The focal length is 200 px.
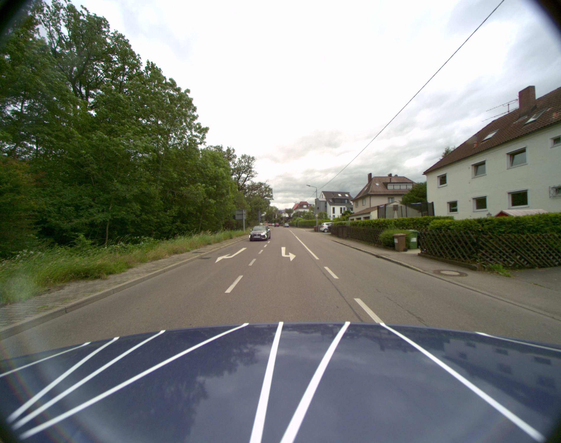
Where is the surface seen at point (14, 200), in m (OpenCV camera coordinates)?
(-9.25, -0.80, 6.83)

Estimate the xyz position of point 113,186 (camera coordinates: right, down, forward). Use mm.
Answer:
(-9876, -2205, 11593)

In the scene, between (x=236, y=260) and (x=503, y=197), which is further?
(x=503, y=197)

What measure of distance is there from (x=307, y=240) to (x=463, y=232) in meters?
12.7

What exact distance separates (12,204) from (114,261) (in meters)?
4.40

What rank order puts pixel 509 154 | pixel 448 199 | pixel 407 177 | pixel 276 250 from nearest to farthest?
1. pixel 276 250
2. pixel 509 154
3. pixel 448 199
4. pixel 407 177

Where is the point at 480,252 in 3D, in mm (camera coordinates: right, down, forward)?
(6485, 942, 6428)

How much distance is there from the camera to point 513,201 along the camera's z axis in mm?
15200

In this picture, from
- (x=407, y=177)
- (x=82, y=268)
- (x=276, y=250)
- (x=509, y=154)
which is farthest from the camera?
(x=407, y=177)

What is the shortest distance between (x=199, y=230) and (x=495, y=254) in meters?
23.4

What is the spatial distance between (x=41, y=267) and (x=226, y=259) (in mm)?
5870

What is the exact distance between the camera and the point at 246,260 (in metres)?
9.38

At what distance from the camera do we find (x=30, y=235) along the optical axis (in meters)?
7.88

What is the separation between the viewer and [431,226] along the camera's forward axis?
27.3 feet

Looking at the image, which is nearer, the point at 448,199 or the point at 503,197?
the point at 503,197

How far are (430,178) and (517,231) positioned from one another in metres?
18.5

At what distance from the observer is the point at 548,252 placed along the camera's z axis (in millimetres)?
5938

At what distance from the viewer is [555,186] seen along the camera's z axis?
38.1 ft

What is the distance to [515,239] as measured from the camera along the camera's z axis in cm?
590

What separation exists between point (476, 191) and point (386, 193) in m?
20.1

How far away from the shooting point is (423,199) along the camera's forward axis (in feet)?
81.0

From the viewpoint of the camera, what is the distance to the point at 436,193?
20.6 m

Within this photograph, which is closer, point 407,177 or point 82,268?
point 82,268
